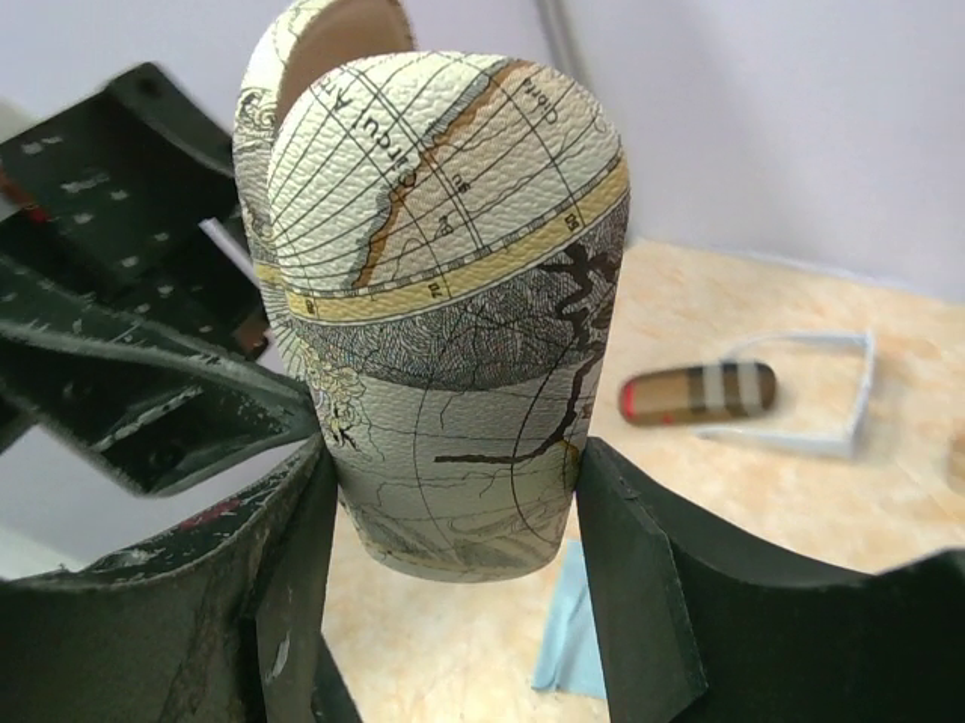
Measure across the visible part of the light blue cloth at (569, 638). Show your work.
Actual span ≈ 13.2 cm
Opposite edges: (569, 541), (569, 692)
Span in the image = 692 − 541 = 151 px
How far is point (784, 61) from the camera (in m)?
0.618
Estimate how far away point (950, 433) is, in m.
0.499
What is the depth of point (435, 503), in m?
0.130
